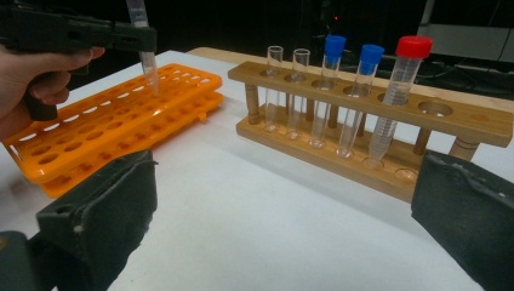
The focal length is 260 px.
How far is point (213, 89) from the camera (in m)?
0.361
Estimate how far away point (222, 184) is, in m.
0.271
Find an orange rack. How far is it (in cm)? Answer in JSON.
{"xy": [109, 127], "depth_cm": 29.3}
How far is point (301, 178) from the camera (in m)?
0.268
